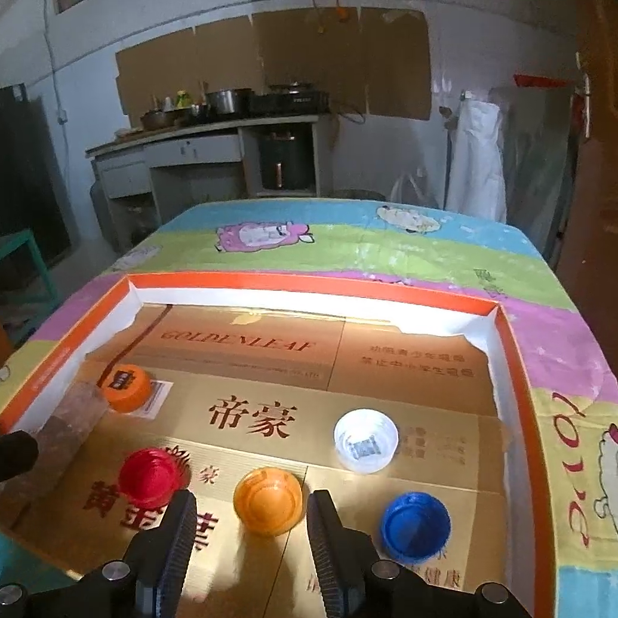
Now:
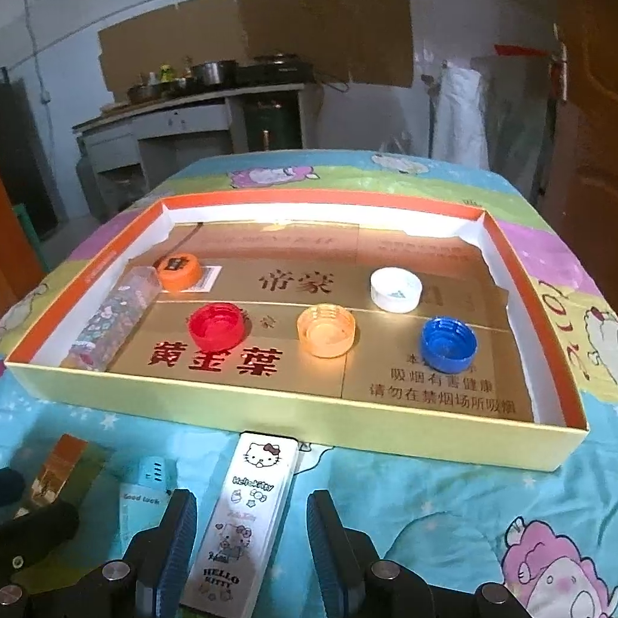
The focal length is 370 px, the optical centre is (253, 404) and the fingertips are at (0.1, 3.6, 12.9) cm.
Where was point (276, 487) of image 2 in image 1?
out of view
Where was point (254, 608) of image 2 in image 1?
out of view
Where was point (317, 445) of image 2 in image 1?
out of view
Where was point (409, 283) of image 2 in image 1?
[384, 431]
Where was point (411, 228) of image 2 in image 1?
[408, 324]
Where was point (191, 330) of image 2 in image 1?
[123, 480]
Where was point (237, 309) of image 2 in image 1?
[176, 455]
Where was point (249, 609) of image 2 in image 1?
out of view
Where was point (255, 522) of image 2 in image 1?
out of view
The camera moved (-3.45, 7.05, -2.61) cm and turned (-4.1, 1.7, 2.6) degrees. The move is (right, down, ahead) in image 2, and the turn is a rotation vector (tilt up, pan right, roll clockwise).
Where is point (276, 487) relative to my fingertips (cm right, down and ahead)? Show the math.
Same point in image 1: out of view, so can't triangulate
Depth by eye ≈ 13.8 cm
Right of the camera = (x − centre x) × depth ÷ focal length = (276 − 253) × 13.8 ÷ 370 = 0.9 cm
Down from the camera = (y − centre y) × depth ÷ focal length = (487 − 404) × 13.8 ÷ 370 = 3.1 cm
From the fingertips = (right, down, depth) − fingertips = (0.9, 3.1, 13.8) − (0.1, 3.6, 12.9) = (0.8, -0.5, 0.9) cm
Is that point where the fingertips would close? maybe
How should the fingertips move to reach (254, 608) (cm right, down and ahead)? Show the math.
Same point in image 1: out of view, so can't triangulate
Depth by eye ≈ 11.8 cm
Right of the camera ≈ 0.0 cm
Down from the camera ≈ 7.3 cm
From the fingertips = (right, down, depth) − fingertips = (0.0, 7.3, 11.8) − (0.1, 3.6, 12.9) = (-0.1, 3.7, -1.1) cm
Is that point where the fingertips would close? no
